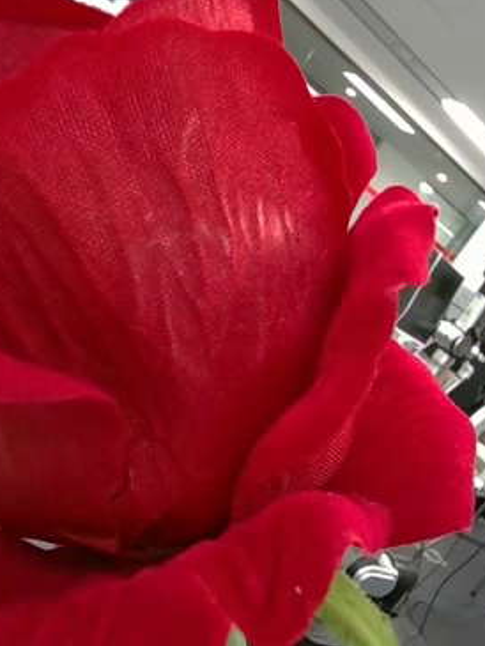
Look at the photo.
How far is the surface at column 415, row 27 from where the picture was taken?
~5.36 m
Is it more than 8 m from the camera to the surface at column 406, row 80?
no
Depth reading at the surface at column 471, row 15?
~4.67 m
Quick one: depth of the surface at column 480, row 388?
~2.24 m
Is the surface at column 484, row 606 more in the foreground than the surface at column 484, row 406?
no
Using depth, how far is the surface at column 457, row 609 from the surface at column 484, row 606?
~0.37 m
